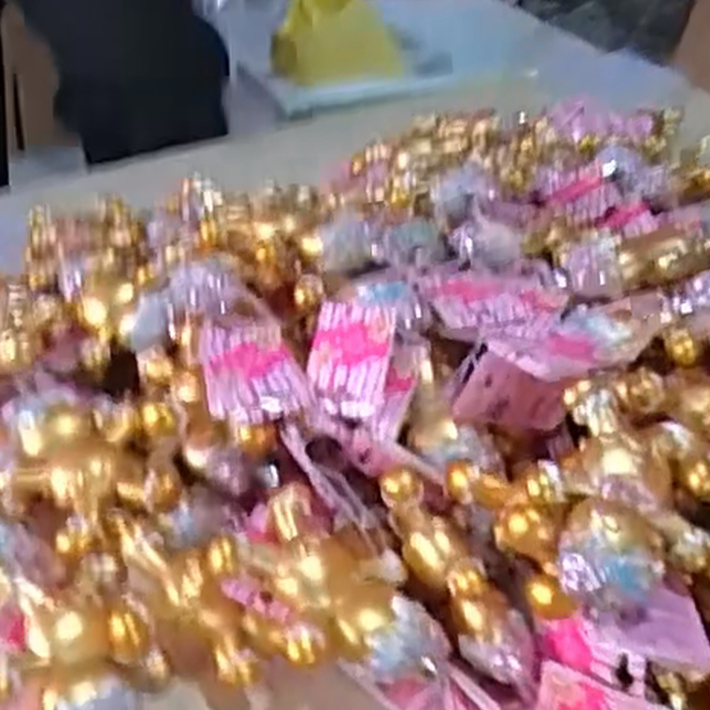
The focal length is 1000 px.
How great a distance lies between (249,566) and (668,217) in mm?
379

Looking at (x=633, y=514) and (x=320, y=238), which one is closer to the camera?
(x=633, y=514)

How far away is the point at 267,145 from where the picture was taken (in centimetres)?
106.5

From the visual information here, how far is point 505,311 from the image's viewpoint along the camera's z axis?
52.4 cm

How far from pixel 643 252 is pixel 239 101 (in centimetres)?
77.8

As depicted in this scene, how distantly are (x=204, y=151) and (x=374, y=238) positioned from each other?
52.8cm

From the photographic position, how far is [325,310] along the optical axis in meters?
0.543

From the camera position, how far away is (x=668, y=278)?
0.556 meters

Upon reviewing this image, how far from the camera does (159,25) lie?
1.391 meters

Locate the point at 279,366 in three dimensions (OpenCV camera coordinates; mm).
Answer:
(-40, 6, 527)

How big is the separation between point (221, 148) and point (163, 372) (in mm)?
517

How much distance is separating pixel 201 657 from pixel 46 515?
0.143 meters

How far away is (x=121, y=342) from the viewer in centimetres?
60.9

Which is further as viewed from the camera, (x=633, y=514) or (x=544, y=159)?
(x=544, y=159)

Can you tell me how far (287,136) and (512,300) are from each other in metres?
0.605

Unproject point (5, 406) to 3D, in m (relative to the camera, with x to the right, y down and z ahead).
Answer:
(-0.205, 0.030, 0.581)

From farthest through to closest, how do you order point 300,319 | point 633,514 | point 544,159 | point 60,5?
1. point 60,5
2. point 544,159
3. point 300,319
4. point 633,514

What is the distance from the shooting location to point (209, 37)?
1.293m

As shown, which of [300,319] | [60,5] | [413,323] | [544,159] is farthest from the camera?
[60,5]

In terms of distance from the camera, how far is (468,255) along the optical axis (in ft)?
1.930

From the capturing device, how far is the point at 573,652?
1.479 ft

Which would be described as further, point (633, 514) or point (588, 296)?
point (588, 296)

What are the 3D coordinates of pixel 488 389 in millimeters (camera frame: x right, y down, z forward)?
(68, 17, 520)
